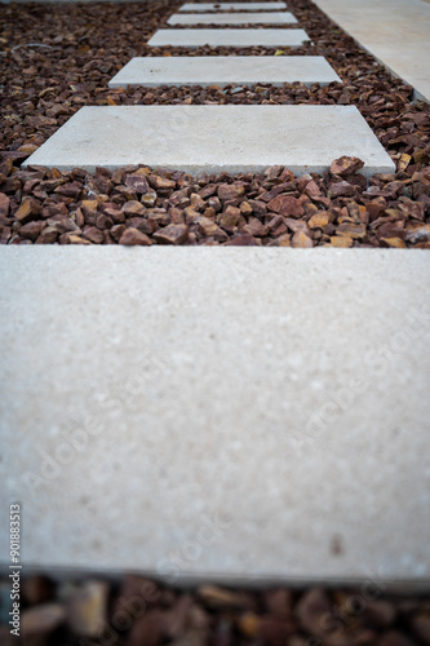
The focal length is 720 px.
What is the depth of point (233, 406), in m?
0.676
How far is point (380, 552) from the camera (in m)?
0.581
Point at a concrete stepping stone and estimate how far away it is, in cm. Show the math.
Pixel: (215, 138)
Opposite edges: (26, 162), (375, 138)
Apparent size = √((375 − 26)² + (162 − 138)²) = 350 px
True size ≈ 58.0 cm
Depth = focal length × true size / apparent size = 720 × 58.0 / 350 = 119.3 cm
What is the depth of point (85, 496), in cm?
61.5
